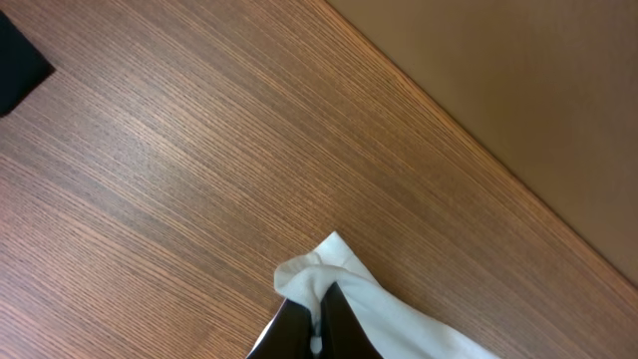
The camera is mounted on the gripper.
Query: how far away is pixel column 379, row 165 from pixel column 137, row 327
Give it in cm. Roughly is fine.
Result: Approximately 24 centimetres.
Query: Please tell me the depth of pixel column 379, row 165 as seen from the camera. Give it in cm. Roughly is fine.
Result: Approximately 30 centimetres.
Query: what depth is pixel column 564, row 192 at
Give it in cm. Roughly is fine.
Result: Approximately 31 centimetres.
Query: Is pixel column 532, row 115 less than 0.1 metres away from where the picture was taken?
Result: No.
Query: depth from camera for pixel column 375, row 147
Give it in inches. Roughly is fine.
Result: Approximately 12 inches.
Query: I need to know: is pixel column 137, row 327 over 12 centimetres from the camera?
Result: Yes.
